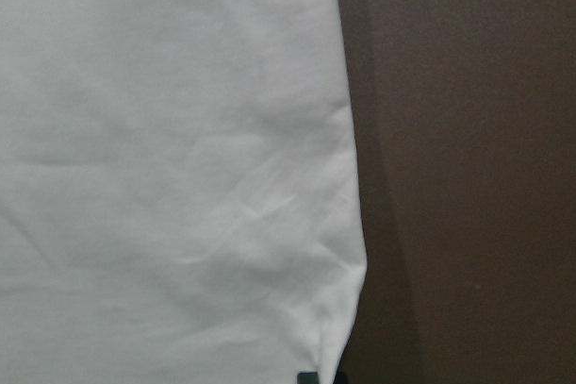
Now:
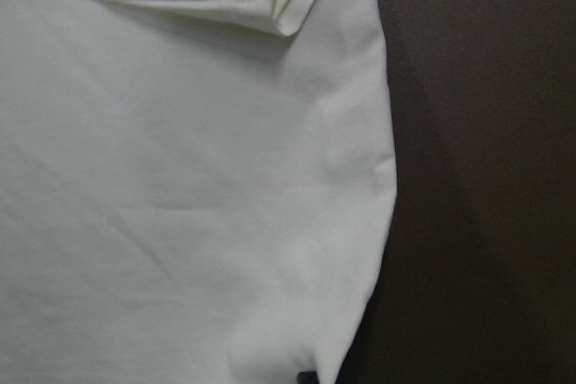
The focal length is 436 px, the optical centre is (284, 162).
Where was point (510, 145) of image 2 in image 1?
[488, 82]
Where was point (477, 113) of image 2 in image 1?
[448, 40]
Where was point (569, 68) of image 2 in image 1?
out of view
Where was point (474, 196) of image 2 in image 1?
[441, 148]
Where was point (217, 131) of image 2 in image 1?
[108, 60]
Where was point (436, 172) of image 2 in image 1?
[394, 116]
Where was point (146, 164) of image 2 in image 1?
[12, 104]
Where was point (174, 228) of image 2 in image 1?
[50, 191]
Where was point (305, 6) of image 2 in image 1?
out of view
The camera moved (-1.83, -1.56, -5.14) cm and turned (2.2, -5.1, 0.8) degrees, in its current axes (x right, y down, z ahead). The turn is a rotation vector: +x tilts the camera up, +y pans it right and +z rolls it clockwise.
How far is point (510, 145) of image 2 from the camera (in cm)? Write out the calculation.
Match in image 1: (488, 82)
Lens distortion: small
Corrected for the turn = (488, 82) rotated by (-2.2, 5.1, -0.8) degrees = (535, 93)
Shift in y = 93 − 145 = -52 px
Pixels from centre = 93 − 162 = -69 px
Depth = (focal length × move down − pixels from centre × move ahead) / shift = (436 × (-1.56) − (-69) × (-5.14)) / (-52) = (-680.16 − 354.66) / (-52) = -1034.82 / (-52) = 19.9 cm
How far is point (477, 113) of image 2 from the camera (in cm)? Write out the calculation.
Match in image 1: (448, 40)
Lens distortion: small
Corrected for the turn = (448, 40) rotated by (-2.2, 5.1, -0.8) degrees = (490, 51)
Shift in y = 51 − 113 = -62 px
Pixels from centre = 51 − 162 = -111 px
Depth = (focal length × move down − pixels from centre × move ahead) / shift = (436 × (-1.56) − (-111) × (-5.14)) / (-62) = (-680.16 − 570.54) / (-62) = -1250.7 / (-62) = 20.2 cm
